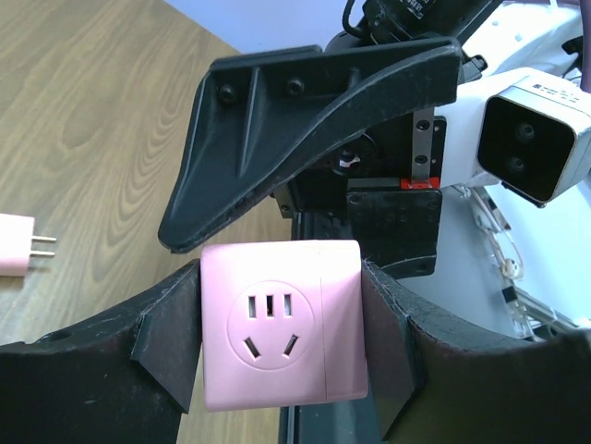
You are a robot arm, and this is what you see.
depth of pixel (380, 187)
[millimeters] 196
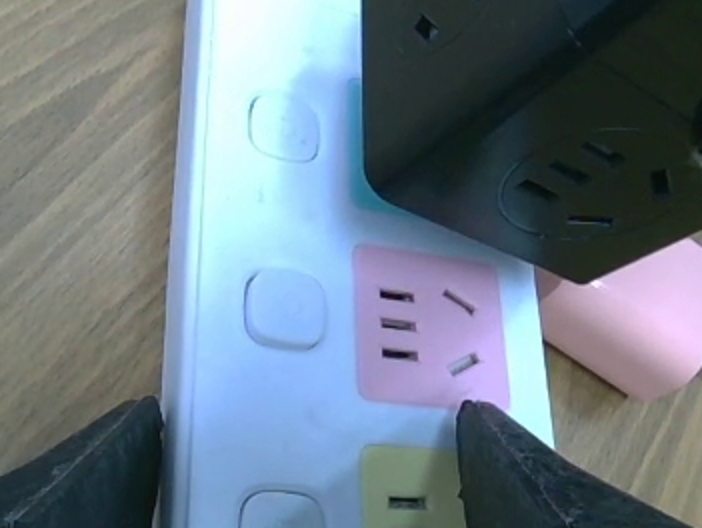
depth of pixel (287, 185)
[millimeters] 159
